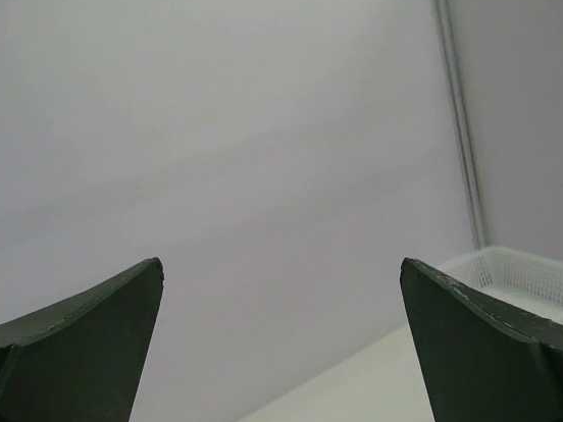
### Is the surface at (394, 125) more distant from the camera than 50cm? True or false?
true

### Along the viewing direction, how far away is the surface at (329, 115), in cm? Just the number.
87.0

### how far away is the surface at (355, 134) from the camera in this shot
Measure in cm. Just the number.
90.3

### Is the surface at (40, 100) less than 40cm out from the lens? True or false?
false

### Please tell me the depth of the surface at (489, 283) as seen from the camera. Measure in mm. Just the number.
1064

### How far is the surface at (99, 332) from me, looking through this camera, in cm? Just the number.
9.8

